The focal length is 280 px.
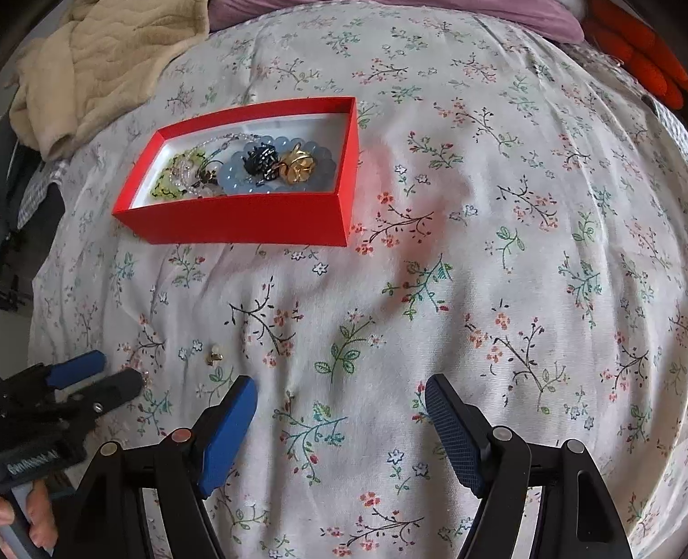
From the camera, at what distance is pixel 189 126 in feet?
0.604

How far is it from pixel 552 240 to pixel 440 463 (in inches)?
6.66

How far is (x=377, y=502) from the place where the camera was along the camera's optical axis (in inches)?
4.75

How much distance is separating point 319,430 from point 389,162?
0.642 feet

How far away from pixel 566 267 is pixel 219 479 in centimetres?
22.8

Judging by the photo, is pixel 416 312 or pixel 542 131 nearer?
pixel 416 312

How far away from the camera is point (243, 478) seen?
13.2 centimetres

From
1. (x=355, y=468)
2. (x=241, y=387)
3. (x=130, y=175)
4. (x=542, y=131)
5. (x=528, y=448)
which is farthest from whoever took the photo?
(x=542, y=131)

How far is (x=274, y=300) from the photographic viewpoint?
172 mm

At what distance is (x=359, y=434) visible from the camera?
5.51 inches

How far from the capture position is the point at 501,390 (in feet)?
0.440

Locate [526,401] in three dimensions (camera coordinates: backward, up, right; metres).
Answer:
(-0.127, -0.069, 0.109)

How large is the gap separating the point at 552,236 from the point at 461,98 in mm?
159

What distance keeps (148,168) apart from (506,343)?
29.9 centimetres

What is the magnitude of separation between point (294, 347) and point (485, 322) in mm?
114

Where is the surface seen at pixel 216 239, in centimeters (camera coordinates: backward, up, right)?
(-18.9, 3.1, -9.4)

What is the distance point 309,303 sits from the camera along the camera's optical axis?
0.168 metres

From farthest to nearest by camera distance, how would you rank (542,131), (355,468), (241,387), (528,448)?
(542,131)
(355,468)
(241,387)
(528,448)

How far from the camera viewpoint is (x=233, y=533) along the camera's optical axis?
11.4cm

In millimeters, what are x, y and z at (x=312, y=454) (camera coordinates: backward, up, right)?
(-136, -100, -18)

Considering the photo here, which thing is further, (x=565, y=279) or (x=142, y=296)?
(x=142, y=296)

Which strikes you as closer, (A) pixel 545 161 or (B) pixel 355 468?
(B) pixel 355 468

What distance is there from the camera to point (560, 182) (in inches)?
6.96
